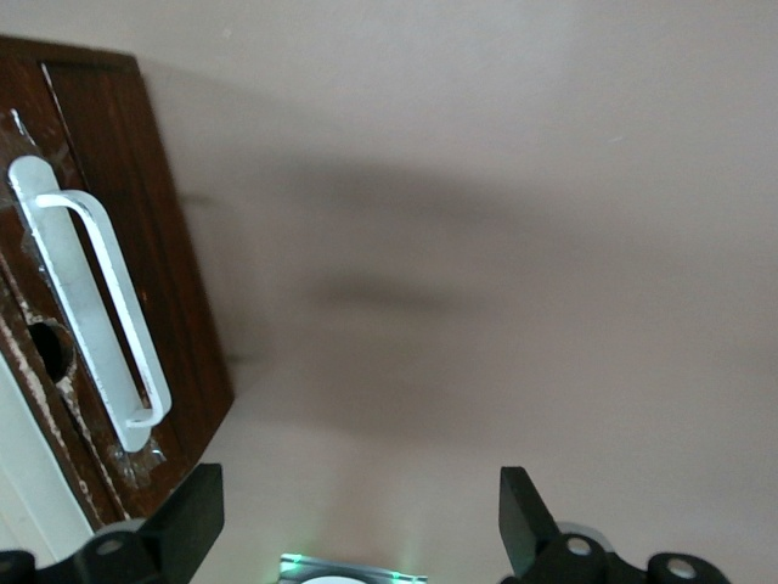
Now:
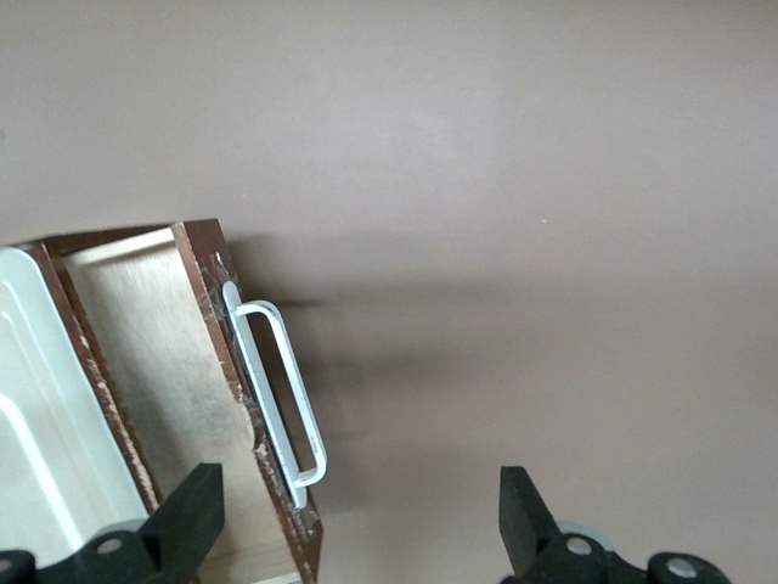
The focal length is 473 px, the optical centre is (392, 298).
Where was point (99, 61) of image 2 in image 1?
out of view
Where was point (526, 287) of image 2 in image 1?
[569, 220]
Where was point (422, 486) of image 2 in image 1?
[397, 419]
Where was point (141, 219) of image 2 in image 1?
[87, 41]
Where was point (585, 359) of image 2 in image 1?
[615, 318]
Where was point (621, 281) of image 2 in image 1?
[688, 234]
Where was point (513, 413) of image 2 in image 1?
[516, 362]
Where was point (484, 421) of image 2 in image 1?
[481, 365]
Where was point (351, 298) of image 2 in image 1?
[350, 196]
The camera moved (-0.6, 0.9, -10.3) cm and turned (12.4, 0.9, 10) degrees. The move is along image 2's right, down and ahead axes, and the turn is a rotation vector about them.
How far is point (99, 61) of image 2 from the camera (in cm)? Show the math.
Same point in image 1: out of view, so can't triangulate
Depth ≈ 48.3 cm
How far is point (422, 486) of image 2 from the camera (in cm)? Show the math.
Same point in image 1: (397, 419)
Lens distortion: small
Corrected for the turn = (397, 419) rotated by (-12.4, -0.9, -10) degrees = (422, 533)
Disparity in y = 533 - 486 = 47 px
Pixels from centre = 533 - 298 = 235 px
Depth = (focal length × move down - pixels from centre × move ahead) / disparity = (473 × 0.9 - 235 × (-10.3)) / 47 = (425.7 - (-2420.5)) / 47 = 2846.2 / 47 = 60.6 cm
